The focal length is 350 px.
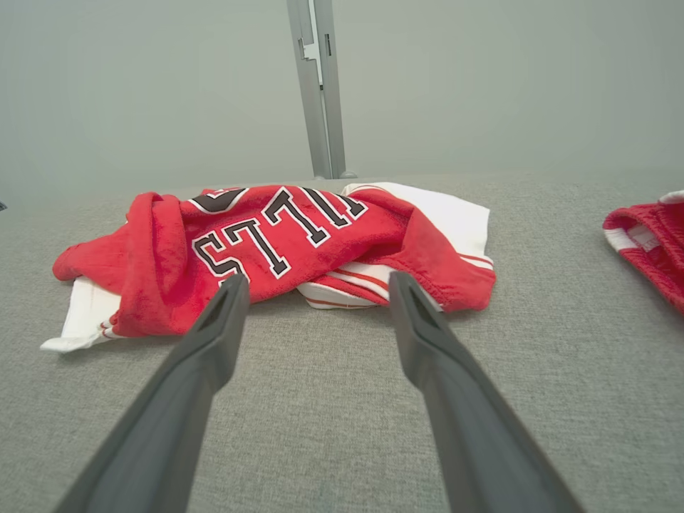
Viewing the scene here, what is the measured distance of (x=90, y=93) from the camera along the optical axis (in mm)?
717

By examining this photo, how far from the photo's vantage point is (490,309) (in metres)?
0.236

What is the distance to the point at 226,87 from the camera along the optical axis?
69.4 centimetres

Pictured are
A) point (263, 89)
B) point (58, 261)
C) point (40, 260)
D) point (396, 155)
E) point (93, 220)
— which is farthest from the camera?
point (396, 155)

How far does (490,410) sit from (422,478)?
0.395 feet

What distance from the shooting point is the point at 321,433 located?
0.180 m

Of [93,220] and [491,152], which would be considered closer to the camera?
[93,220]

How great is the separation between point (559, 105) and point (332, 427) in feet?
2.369

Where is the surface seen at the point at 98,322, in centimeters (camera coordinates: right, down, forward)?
(-18.6, 5.1, 24.8)

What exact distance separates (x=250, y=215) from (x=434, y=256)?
5.36 inches

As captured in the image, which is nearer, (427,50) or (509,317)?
(509,317)

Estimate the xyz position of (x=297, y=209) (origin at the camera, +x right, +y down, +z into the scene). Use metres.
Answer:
(-0.033, -0.034, 0.254)

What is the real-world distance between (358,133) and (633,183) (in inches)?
18.99

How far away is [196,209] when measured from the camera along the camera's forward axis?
0.255 meters

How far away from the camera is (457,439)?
2.59 inches

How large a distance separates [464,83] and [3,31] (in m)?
0.967

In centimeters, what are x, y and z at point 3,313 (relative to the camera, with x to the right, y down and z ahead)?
(-29.8, 5.0, 27.3)

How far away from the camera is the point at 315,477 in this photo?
0.165 m

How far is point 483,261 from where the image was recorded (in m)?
0.260

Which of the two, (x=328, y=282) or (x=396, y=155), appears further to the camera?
(x=396, y=155)

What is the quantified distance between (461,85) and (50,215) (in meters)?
0.708

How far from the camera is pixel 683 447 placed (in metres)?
0.167

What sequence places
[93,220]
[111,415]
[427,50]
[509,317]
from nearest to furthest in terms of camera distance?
[111,415], [509,317], [93,220], [427,50]
